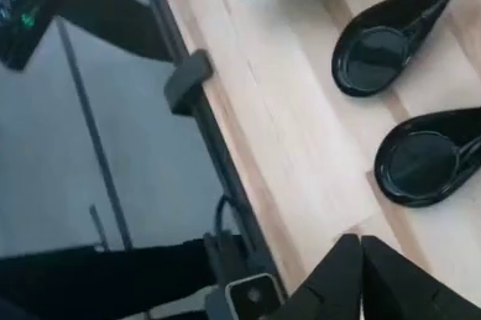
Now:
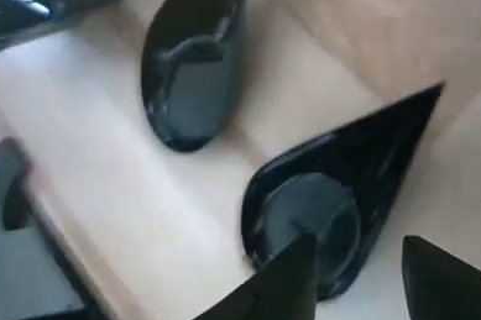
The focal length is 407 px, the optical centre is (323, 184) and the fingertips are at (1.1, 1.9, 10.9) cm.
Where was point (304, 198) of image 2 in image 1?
[425, 146]
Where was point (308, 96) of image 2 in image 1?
[447, 86]
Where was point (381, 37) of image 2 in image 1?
out of view
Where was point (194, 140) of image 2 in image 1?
[359, 91]
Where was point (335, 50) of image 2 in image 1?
[476, 64]
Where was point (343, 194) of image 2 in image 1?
[452, 149]
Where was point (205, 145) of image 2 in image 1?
[367, 96]
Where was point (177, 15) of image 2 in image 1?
[380, 13]
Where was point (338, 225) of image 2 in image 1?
[441, 166]
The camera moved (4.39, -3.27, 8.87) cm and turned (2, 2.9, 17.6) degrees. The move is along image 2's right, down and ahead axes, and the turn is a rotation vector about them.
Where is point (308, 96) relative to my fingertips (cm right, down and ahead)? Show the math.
Match in image 1: (447, 86)
Lens distortion: small
Corrected for the turn = (447, 86) rotated by (-2, -2.9, -17.6) degrees = (392, 73)
Parallax in x = 392 - 308 = 84 px
Pixels from centre = 392 - 323 = 69 px
Depth = (focal length · move right - pixels from centre · move ahead) / parallax = (407 · 4.39 - 69 · 8.87) / 84 = (1786.73 - 612.03) / 84 = 1174.7 / 84 = 14.0 cm
Right of the camera = (x - centre x) · depth / focal length = (308 - 323) · 14.0 / 407 = -0.5 cm
Down from the camera = (y - centre y) · depth / focal length = (96 - 184) · 14.0 / 407 = -3.0 cm
Offset = (right, down, depth) - fingertips = (-0.5, -3.0, 14.0) - (1.1, 1.9, 10.9) = (-1.6, -4.9, 3.1) cm
If I closed now, would that point be between the fingertips? no
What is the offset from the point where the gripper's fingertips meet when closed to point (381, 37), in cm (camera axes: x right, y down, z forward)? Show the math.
Match in image 1: out of view, so can't triangulate
Depth ≈ 11.7 cm
Right of the camera = (x - centre x) · depth / focal length = (381 - 323) · 11.7 / 407 = 1.7 cm
Down from the camera = (y - centre y) · depth / focal length = (37 - 184) · 11.7 / 407 = -4.2 cm
Offset = (right, down, depth) - fingertips = (1.7, -4.2, 11.7) - (1.1, 1.9, 10.9) = (0.6, -6.1, 0.8) cm
If I closed now, would that point be between the fingertips? no
